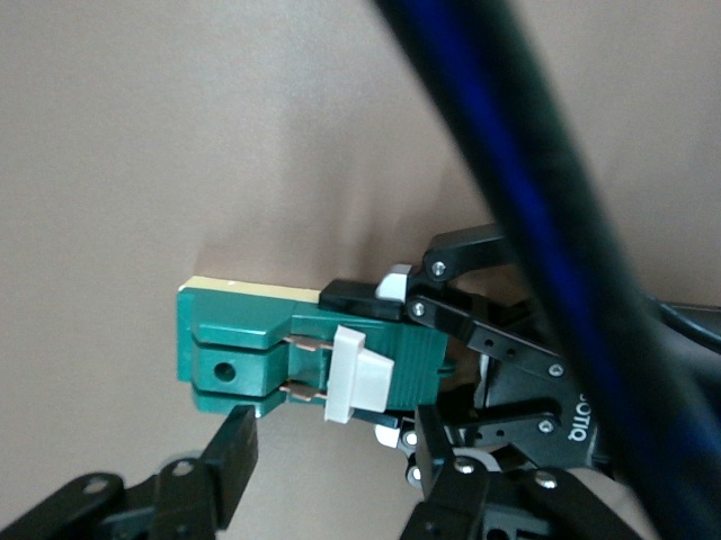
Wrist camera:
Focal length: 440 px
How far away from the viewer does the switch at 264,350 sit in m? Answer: 0.172
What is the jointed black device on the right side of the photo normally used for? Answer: Gripping and holding objects
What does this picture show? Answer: A black robotic gripper holds a green device with a white lever-like part and copper-colored metal strips, against a plain beige surface, with more black gripper fingers along the bottom edge.
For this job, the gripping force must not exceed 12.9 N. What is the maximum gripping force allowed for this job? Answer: The maximum gripping force allowed is 12.9 N.
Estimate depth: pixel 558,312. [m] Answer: 0.164
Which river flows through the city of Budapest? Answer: The Danube
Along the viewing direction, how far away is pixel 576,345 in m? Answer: 0.160
